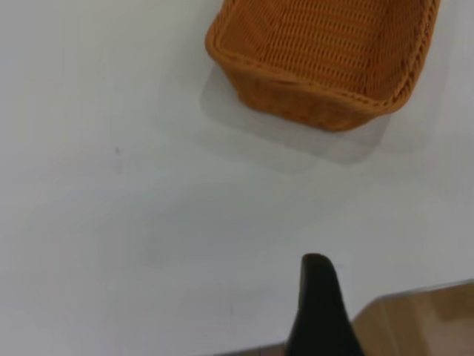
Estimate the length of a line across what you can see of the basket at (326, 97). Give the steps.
Physical span ≈ 18.7 cm
Edges: (220, 65), (423, 65)
Span in pixels = 423 - 220 = 203 px
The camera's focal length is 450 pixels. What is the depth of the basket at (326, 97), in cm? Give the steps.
Depth = focal length * physical span / span in pixels = 450 * 18.7 / 203 = 41.5 cm
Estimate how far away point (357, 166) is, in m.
0.481
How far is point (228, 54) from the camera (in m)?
0.420
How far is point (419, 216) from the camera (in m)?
0.456
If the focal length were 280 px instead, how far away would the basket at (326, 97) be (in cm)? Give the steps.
Depth = focal length * physical span / span in pixels = 280 * 18.7 / 203 = 25.8 cm
